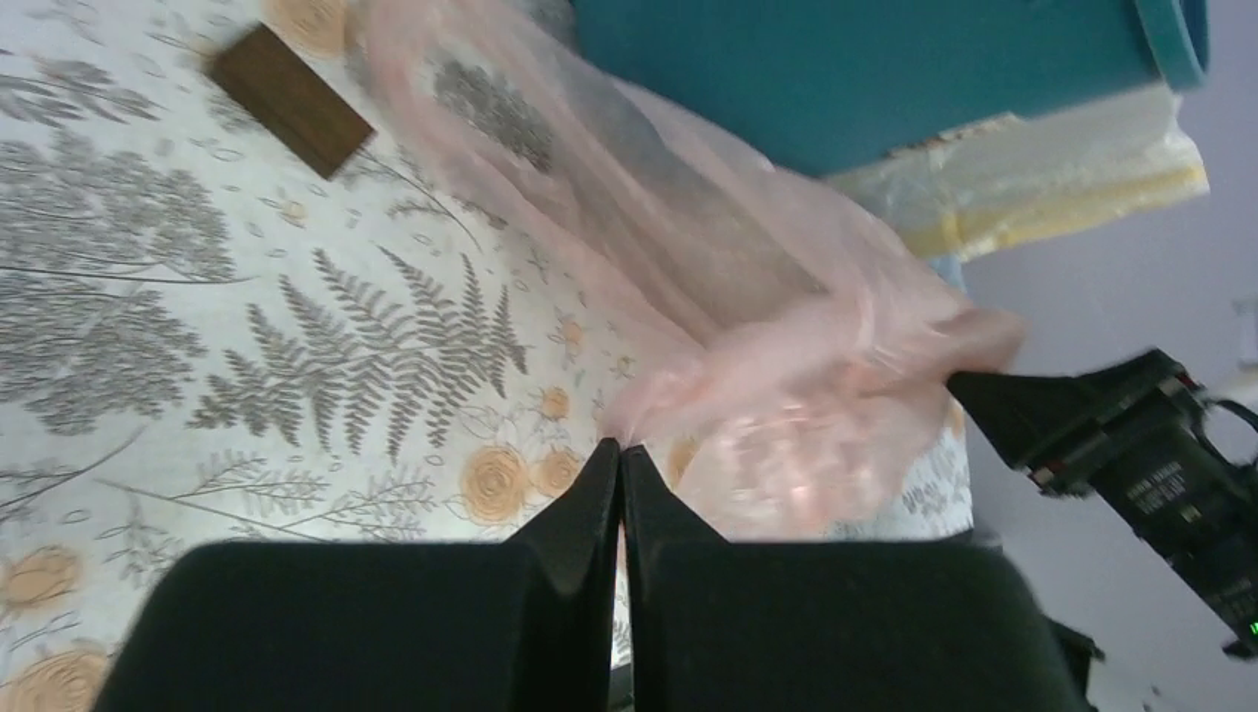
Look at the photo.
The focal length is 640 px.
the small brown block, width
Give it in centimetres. 3.1cm
